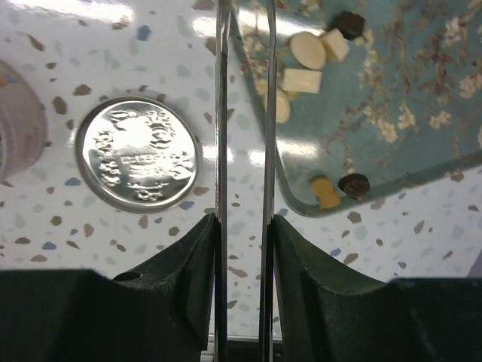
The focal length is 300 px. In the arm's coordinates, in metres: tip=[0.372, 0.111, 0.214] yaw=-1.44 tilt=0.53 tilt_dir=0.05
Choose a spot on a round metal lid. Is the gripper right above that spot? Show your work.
Round metal lid: at (138, 154)
Where the gripper would land: (236, 140)
Error right in the image ≈ -0.113 m
Error up in the image ≈ -0.014 m
Image right, in the arm's axes = (cos(yaw), sin(yaw)) = (cos(-1.44), sin(-1.44)) = (0.130, -0.991)
Image up, in the arm's axes = (-sin(yaw), cos(yaw)) = (0.991, 0.130)
Move = error right × image right + error up × image up = -0.113 × (0.130, -0.991) + (-0.014) × (0.991, 0.130) = (-0.029, 0.110) m
Goal = tip + move = (0.372, 0.111) + (-0.029, 0.110) = (0.343, 0.221) m
Distance to move = √((-0.029)² + 0.110²) = 0.114 m
Lined up (within 0.02 m)? 0.114 ≥ 0.02, so no
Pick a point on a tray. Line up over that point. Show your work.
Tray: at (394, 118)
Where the gripper would land: (236, 140)
Error right in the image ≈ 0.177 m
Error up in the image ≈ 0.026 m
Image right, in the arm's axes = (cos(yaw), sin(yaw)) = (cos(-1.44), sin(-1.44)) = (0.130, -0.991)
Image up, in the arm's axes = (-sin(yaw), cos(yaw)) = (0.991, 0.130)
Move = error right × image right + error up × image up = 0.177 × (0.130, -0.991) + 0.026 × (0.991, 0.130) = (0.049, -0.172) m
Goal = tip + move = (0.372, 0.111) + (0.049, -0.172) = (0.421, -0.061) m
Distance to move = √(0.049² + (-0.172)²) = 0.179 m
Lined up before moving (within 0.02 m)? 0.179 ≥ 0.02, so no
